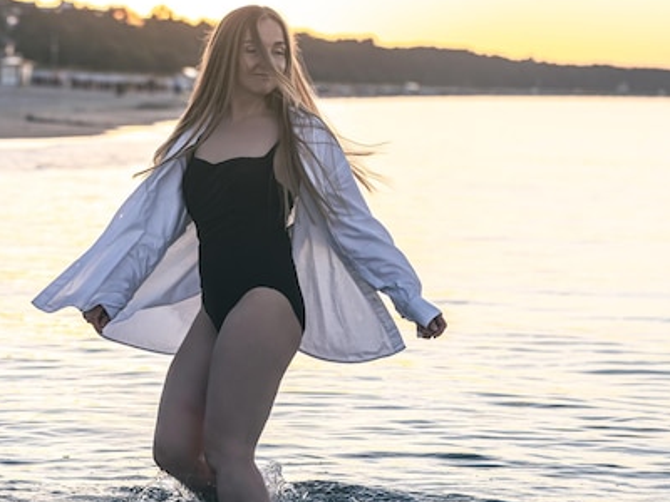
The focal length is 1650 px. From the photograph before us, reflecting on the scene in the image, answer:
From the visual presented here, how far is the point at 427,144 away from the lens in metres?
65.9

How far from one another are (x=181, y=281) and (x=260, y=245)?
0.57 meters

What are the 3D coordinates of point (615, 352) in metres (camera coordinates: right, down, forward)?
(2.01, 0.73, 11.95)

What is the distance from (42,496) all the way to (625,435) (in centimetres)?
331

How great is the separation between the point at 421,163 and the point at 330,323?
137 feet

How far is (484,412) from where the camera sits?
9.41 metres

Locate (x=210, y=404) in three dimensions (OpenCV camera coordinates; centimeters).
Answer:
(-45, 55, 592)

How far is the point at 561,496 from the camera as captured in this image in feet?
24.1

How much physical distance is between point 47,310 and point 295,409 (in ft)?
11.4

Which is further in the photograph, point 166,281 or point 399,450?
point 399,450

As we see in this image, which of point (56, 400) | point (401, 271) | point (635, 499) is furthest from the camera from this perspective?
point (56, 400)

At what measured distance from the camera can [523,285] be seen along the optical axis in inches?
643

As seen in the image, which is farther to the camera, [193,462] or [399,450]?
[399,450]

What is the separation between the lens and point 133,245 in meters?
6.12

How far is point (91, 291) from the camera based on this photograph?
605cm

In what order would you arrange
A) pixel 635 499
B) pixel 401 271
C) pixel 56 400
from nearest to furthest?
pixel 401 271 < pixel 635 499 < pixel 56 400

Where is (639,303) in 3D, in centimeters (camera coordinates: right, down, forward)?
(275, 48, 1505)

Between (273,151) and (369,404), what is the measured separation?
12.8ft

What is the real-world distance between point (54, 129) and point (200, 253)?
182 ft

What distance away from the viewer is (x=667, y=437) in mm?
8799

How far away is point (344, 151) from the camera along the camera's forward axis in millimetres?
6073

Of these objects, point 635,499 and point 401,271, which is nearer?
point 401,271

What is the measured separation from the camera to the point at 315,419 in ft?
30.0
